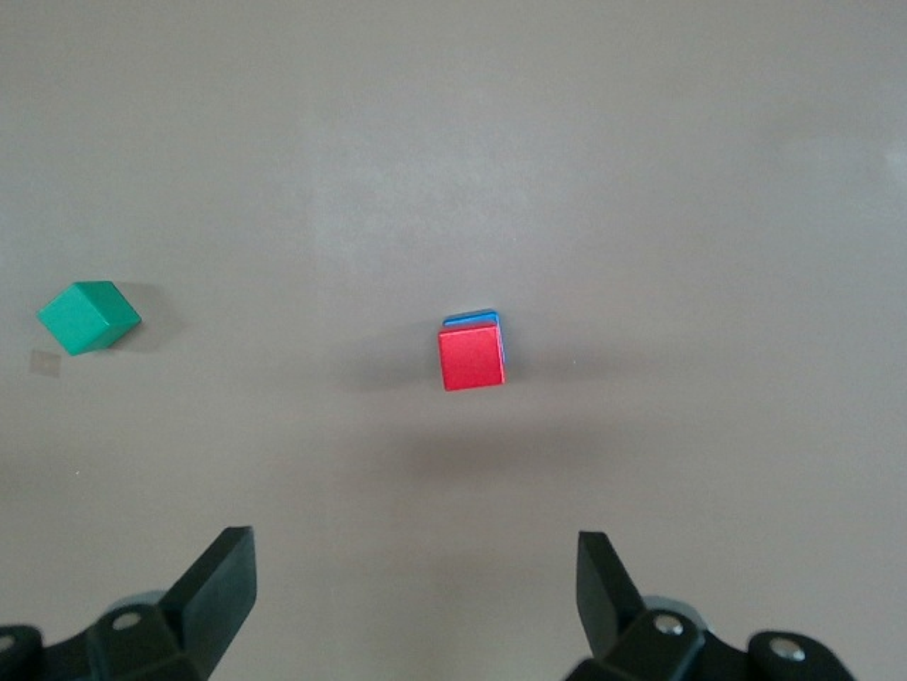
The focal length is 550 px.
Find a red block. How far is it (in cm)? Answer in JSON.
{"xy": [471, 356], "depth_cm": 44.7}
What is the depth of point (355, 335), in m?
0.54
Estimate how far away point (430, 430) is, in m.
0.55
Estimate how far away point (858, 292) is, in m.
0.53
